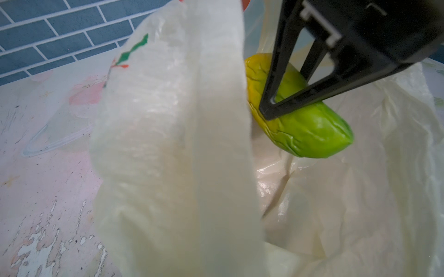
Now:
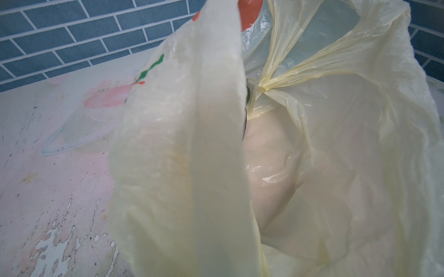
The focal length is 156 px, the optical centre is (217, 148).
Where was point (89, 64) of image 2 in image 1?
[74, 60]
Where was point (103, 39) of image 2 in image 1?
[87, 32]
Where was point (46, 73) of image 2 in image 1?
[29, 71]
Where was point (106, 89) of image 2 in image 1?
[92, 85]
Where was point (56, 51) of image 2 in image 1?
[37, 46]
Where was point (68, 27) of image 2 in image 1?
[48, 19]
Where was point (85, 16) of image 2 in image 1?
[66, 8]
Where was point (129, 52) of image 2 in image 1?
[116, 46]
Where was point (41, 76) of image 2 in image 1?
[23, 74]
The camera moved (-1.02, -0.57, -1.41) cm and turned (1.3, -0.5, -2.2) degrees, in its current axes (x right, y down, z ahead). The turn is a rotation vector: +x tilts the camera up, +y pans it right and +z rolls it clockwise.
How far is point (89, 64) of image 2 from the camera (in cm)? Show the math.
Same point in image 1: (74, 60)
Lens distortion: small, but non-square pixels can throw off triangulation
Estimated depth ≈ 48.6 cm
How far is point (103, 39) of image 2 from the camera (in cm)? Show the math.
Same point in image 1: (87, 32)
Lens distortion: small, but non-square pixels can throw off triangulation
Estimated depth ≈ 46.6 cm
